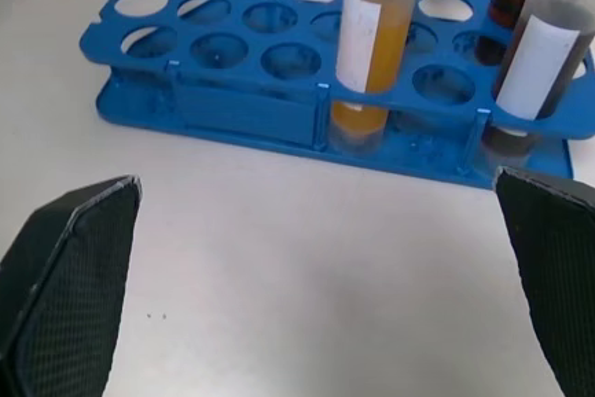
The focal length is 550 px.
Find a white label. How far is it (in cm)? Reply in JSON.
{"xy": [546, 46], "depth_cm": 19.9}
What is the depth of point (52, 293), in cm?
6.4
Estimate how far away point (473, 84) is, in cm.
24.0
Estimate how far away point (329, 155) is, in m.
0.263
